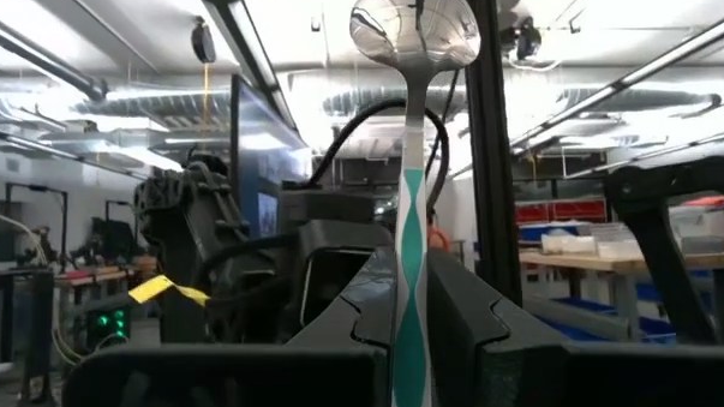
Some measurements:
Checking pixel x=682, y=139 against pixel x=175, y=101, the farther from the camera turns out to be pixel x=682, y=139.
Pixel x=22, y=108 is at a depth of 3.92 meters.
The camera sees pixel x=23, y=101 at a depth of 3.90 meters.
Pixel x=121, y=84 has a depth from the camera of 3.80 meters.
